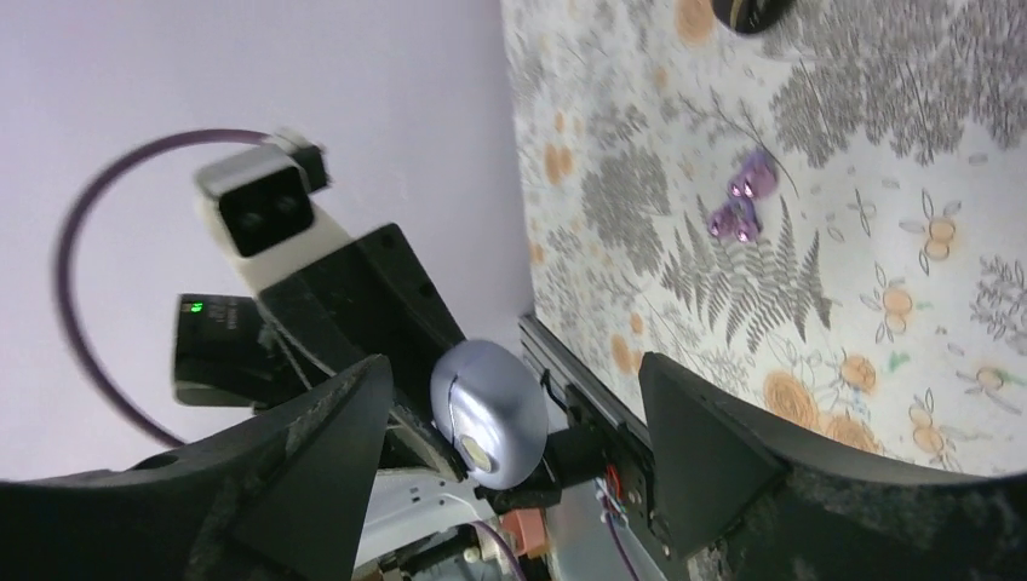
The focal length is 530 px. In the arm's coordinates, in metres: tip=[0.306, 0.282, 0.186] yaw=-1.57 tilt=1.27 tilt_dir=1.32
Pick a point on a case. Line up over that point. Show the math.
Case: pixel (488, 414)
Going straight down, the gripper lands at: (976, 256)
Error right in the picture ~ -0.007 m
Error up in the picture ~ -0.028 m
Picture right, in the arm's axes = (cos(yaw), sin(yaw)) = (cos(-1.57), sin(-1.57)) = (0.001, -1.000)
Picture up, in the arm's axes = (-sin(yaw), cos(yaw)) = (1.000, 0.001)
Move = error right * picture right + error up * picture up = -0.007 * (0.001, -1.000) + (-0.028) * (1.000, 0.001) = (-0.028, 0.007) m
Target = tip + move = (0.306, 0.282) + (-0.028, 0.007) = (0.278, 0.289) m
Length of the move = sqrt((-0.028)**2 + 0.007**2) = 0.029 m
Lined up before moving (within 0.02 m)? 0.029 >= 0.02, so no
